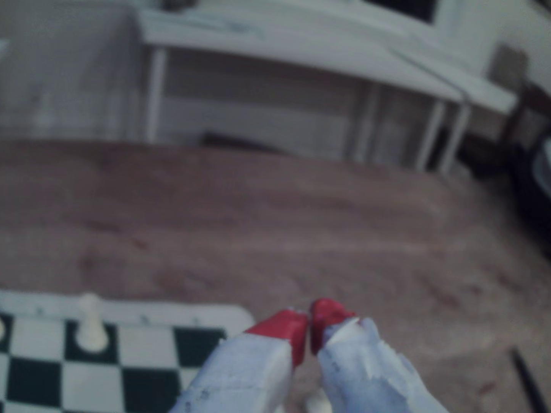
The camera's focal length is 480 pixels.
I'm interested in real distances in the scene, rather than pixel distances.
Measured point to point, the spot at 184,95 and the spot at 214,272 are 1.49 m apart.
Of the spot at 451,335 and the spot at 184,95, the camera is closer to the spot at 451,335.
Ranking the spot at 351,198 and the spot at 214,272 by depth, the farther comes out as the spot at 351,198.
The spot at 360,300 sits 0.39 m from the camera.
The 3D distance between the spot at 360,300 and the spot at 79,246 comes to 0.24 m.
